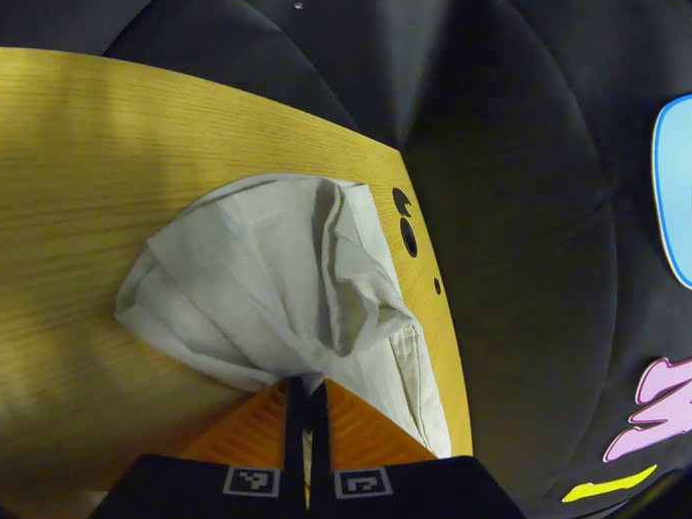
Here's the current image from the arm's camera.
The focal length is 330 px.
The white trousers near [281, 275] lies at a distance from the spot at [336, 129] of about 8.2 in.
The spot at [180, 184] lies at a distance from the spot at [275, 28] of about 18.2 in.
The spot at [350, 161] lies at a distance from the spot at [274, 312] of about 8.4 in.
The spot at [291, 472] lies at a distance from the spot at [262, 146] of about 7.3 in.
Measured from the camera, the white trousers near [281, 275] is 6.4 in away.
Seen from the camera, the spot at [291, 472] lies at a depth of 2.6 in.
